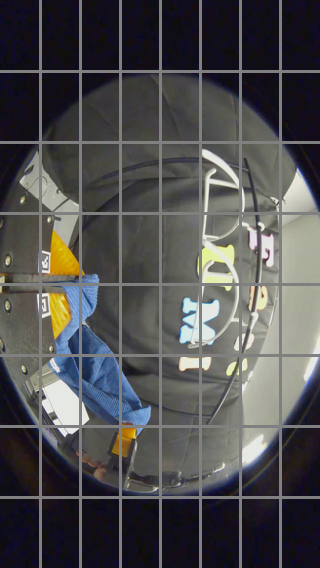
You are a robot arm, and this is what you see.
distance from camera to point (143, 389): 92.5 cm
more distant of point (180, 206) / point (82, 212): point (82, 212)
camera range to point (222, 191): 72.3 cm
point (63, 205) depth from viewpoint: 71.3 cm
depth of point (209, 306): 92.8 cm
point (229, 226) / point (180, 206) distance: 41.5 cm
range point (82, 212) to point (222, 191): 125.7 cm
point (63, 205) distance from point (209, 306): 144.8 cm
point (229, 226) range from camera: 81.2 cm
